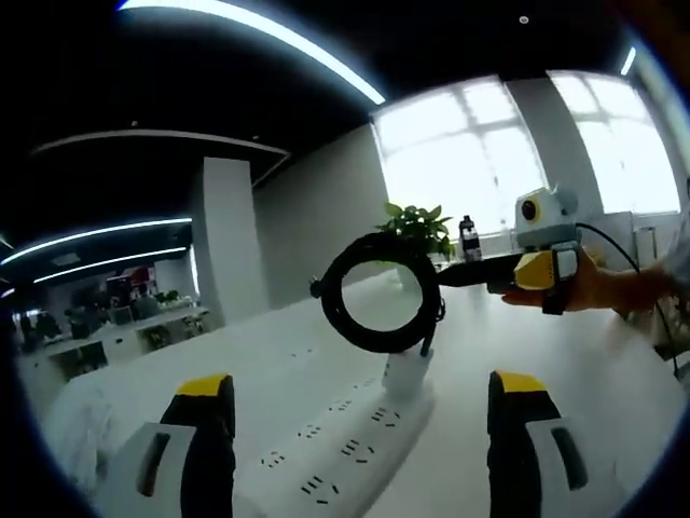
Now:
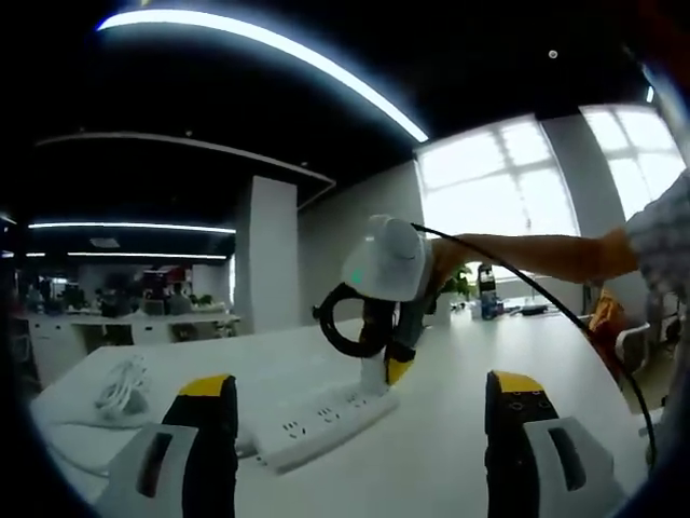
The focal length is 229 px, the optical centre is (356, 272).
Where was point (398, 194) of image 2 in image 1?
[357, 160]
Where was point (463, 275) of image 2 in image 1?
[441, 234]
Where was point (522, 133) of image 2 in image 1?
[485, 92]
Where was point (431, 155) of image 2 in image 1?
[389, 118]
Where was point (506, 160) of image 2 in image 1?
[468, 119]
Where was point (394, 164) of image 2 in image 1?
[349, 129]
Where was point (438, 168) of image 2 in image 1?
[397, 130]
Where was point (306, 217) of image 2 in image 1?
[262, 193]
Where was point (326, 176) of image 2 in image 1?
[279, 148]
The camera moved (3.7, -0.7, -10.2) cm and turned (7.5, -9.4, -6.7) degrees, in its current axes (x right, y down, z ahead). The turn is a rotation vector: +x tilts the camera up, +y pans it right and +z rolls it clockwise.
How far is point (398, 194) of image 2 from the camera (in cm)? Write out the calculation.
Same point in image 1: (357, 160)
Lens distortion: too large to triangulate
Depth by eye ≈ 279.2 cm
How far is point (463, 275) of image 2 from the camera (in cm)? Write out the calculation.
Same point in image 1: (441, 234)
Lens distortion: too large to triangulate
Depth by eye ≈ 94.0 cm
